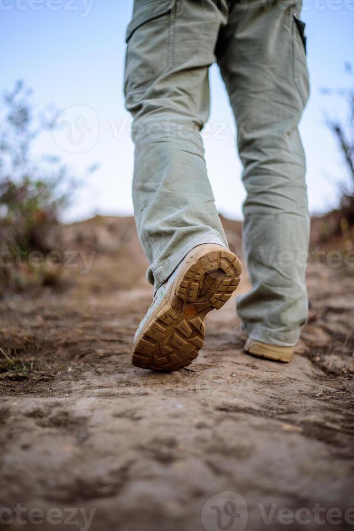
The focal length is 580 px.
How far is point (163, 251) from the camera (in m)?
0.917
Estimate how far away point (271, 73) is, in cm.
112.4
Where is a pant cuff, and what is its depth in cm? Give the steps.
Pixel: (176, 259)
Edges: (148, 280), (214, 234)
Apparent size = sqrt((214 - 148)^2 + (280 - 234)^2) = 80 px
True size: about 12.8 cm
Distance from the camera = focal length * true size / apparent size = 580 * 12.8 / 80 = 92.8 cm
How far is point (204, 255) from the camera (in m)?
0.846
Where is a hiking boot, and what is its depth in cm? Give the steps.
Pixel: (185, 308)
Edges: (145, 368), (225, 248)
Apparent size = sqrt((225 - 145)^2 + (368 - 248)^2) = 144 px
True size: about 22.2 cm
Distance from the camera = focal length * true size / apparent size = 580 * 22.2 / 144 = 89.4 cm
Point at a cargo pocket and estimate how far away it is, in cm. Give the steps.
Pixel: (300, 57)
Edges: (295, 13), (304, 104)
Apparent size = sqrt((304 - 295)^2 + (104 - 13)^2) = 91 px
True size: about 18.2 cm
Distance from the camera = focal length * true size / apparent size = 580 * 18.2 / 91 = 116.0 cm
